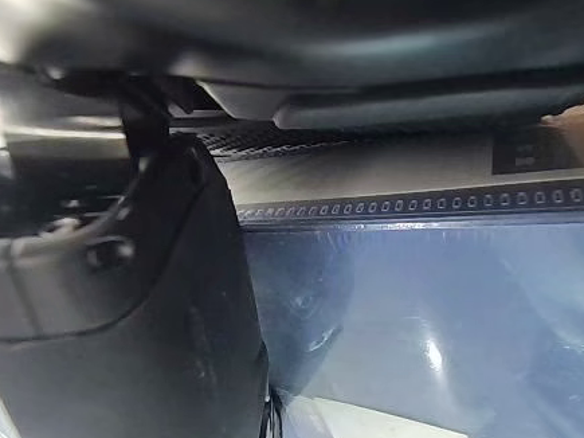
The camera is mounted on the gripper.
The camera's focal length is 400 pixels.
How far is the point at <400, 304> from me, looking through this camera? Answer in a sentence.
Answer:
The z-distance from the camera to the point at <400, 304> is 8.3 cm.
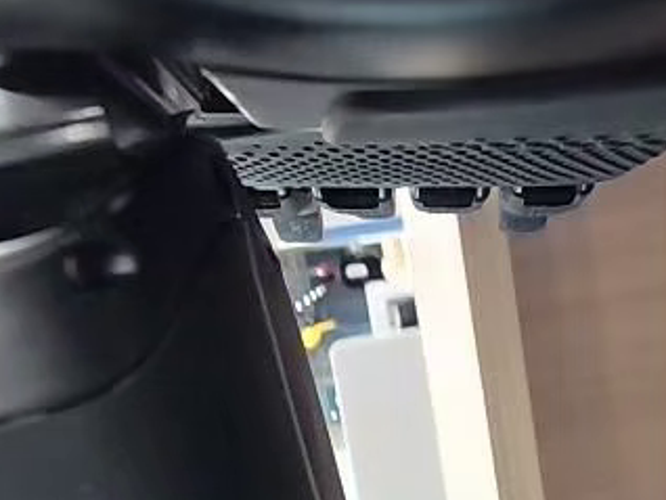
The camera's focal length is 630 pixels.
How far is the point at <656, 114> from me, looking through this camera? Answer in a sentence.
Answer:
The z-distance from the camera to the point at <656, 114> is 6.0 cm.
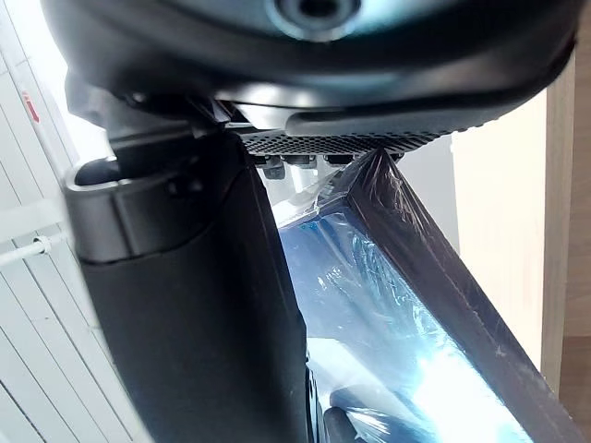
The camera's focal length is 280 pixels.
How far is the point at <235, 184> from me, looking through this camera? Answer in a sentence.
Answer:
The z-distance from the camera to the point at <235, 184> is 5.9 cm.
